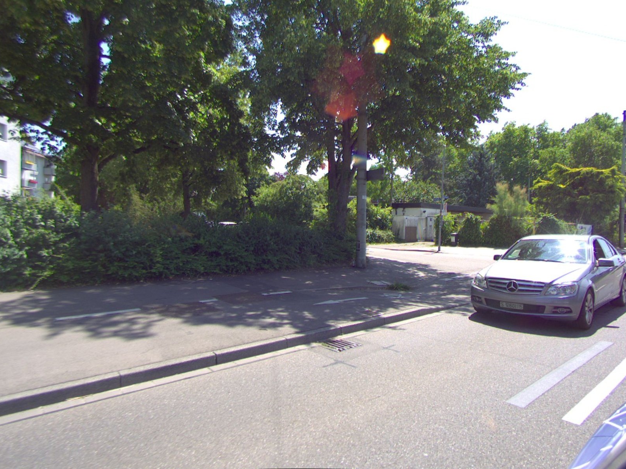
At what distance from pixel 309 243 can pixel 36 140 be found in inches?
360

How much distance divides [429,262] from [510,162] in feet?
222

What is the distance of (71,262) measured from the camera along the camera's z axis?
306 inches

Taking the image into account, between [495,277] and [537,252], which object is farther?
[537,252]

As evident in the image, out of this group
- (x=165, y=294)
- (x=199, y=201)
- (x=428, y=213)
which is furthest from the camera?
(x=428, y=213)

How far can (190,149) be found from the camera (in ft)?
51.2

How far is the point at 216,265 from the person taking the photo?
982 cm

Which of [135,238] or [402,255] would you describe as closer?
[135,238]

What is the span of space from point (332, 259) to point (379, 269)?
5.33 feet

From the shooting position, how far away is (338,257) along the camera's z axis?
1292cm

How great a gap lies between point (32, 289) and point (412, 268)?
37.1 feet

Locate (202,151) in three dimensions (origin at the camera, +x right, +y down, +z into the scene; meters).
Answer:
(-4.58, -3.30, 15.98)

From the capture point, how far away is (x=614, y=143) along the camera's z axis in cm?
6129

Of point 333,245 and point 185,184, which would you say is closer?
point 333,245

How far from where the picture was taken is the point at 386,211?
1306 inches

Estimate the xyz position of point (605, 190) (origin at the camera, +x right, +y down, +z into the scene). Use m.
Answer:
(22.10, -3.21, 29.82)

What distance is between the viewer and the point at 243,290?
7991mm

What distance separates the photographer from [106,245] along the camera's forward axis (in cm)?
799

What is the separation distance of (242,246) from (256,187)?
3714 centimetres

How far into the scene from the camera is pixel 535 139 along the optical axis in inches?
3074

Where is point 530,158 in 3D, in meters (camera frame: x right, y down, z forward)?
(38.68, -13.05, 70.04)

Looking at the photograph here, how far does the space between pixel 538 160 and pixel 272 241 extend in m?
73.1

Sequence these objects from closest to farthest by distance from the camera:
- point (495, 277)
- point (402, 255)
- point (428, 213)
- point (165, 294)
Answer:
1. point (495, 277)
2. point (165, 294)
3. point (402, 255)
4. point (428, 213)
